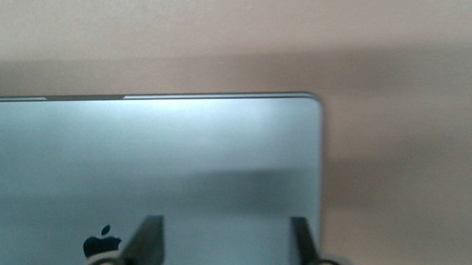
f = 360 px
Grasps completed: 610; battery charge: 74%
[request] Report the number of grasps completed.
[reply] 610 grasps have been completed.
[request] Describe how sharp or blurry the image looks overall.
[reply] Somewhat soft and blurry
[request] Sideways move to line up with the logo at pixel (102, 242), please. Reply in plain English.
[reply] About 9.7 centimetres to the left.
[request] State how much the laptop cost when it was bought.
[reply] I can't tell the laptop's price from a photo.
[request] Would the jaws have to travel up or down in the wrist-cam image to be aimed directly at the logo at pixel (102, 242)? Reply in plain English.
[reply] Down in the wrist-cam view.
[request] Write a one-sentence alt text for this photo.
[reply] A closed silver laptop lies on a plain tan surface, with dark gripper tips at the bottom edge of the view.
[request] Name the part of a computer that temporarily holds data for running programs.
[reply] RAM
